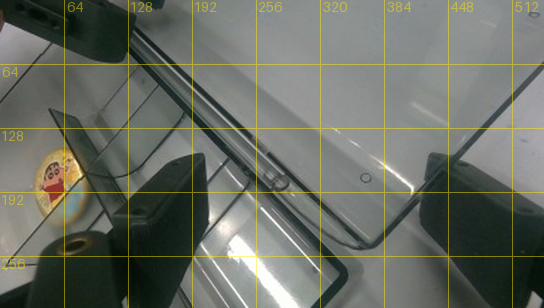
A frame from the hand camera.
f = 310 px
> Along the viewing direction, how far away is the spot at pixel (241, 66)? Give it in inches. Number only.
7
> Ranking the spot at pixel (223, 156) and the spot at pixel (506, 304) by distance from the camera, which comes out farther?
spot at pixel (223, 156)
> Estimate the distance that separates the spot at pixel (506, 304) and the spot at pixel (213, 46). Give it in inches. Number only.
7
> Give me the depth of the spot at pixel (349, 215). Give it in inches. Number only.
5
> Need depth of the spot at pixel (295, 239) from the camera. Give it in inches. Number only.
5
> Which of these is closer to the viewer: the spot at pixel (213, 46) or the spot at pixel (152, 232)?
spot at pixel (152, 232)
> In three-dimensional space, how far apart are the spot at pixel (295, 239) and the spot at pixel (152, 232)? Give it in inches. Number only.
3
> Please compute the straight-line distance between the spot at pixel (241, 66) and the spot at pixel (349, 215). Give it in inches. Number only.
4
